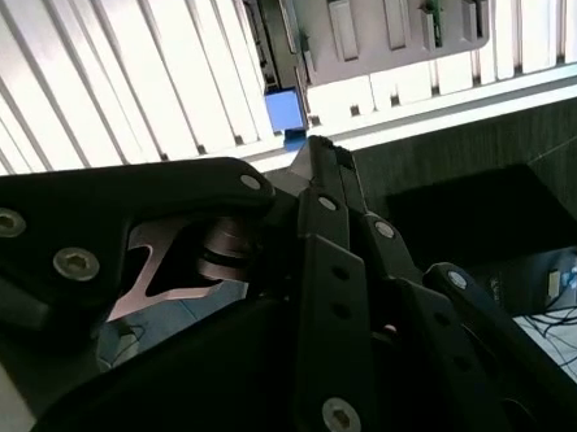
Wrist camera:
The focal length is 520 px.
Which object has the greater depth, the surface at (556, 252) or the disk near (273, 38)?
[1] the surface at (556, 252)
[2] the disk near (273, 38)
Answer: 1
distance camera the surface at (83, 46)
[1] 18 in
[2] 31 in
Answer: 1
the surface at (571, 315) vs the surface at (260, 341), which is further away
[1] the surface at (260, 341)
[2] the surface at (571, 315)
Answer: 2
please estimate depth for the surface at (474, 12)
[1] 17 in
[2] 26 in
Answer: 1
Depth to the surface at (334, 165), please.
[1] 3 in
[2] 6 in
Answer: 2
